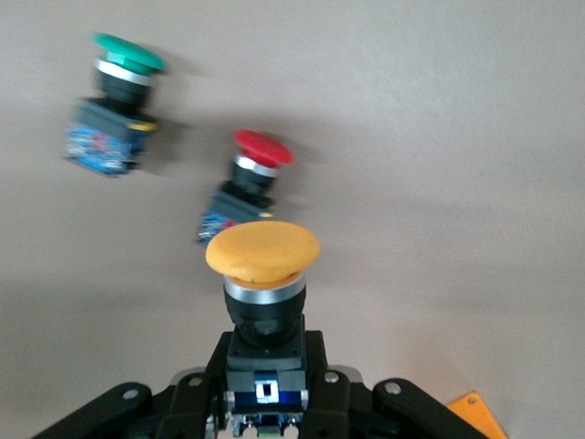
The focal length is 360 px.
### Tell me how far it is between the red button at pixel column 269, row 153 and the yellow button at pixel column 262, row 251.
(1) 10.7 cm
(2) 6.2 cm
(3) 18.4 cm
(1) 10.7 cm

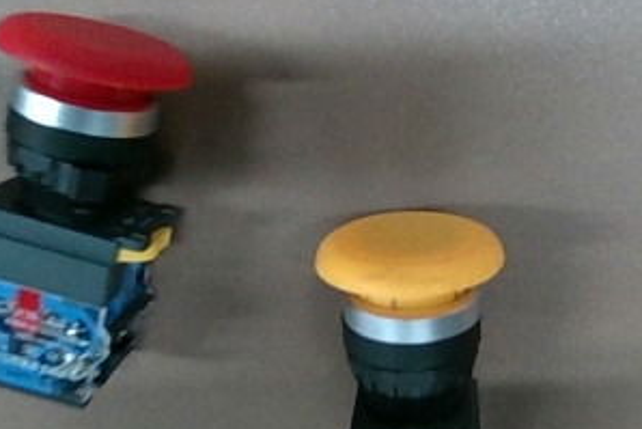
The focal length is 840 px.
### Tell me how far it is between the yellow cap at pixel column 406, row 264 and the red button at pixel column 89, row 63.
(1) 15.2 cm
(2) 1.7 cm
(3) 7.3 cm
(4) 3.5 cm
(3) 7.3 cm

